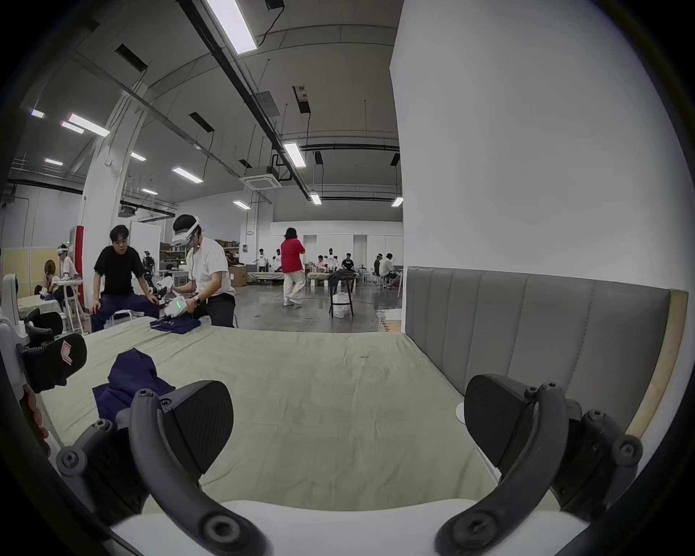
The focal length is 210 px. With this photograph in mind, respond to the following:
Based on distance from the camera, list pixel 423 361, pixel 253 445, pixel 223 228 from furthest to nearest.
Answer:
pixel 223 228, pixel 423 361, pixel 253 445

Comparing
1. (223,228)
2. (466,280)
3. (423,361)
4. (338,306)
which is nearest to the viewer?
(466,280)

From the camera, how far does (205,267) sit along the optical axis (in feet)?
4.352

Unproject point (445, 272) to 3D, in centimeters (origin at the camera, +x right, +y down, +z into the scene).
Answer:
(35.3, -2.3, 69.3)

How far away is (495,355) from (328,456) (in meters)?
0.441

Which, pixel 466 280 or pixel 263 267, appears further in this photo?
pixel 263 267

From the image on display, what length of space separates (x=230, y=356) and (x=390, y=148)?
202.94 inches

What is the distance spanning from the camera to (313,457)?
0.316 meters

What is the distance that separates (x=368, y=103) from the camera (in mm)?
4255

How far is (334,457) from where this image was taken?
12.55 inches

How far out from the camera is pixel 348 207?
7.985 meters

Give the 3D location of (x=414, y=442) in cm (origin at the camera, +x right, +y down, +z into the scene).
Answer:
(15.0, 36.7, 35.0)

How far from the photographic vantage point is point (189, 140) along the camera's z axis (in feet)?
11.662

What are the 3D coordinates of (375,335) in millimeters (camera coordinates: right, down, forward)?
(154, 310, 1085)

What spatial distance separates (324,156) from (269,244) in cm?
413.0

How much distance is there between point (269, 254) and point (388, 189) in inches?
231.97

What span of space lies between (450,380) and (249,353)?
804 mm

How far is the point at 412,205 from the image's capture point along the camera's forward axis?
132.8 centimetres

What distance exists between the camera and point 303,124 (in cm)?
509.8

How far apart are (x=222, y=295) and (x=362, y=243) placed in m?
6.787

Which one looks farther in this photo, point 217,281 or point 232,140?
point 232,140

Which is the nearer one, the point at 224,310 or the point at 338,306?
the point at 224,310

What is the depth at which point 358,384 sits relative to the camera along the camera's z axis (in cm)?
61.3
